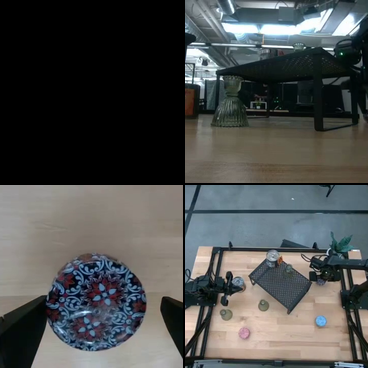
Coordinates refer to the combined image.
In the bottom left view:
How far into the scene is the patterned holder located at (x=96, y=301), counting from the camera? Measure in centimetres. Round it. 10cm
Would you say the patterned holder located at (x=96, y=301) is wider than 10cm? no
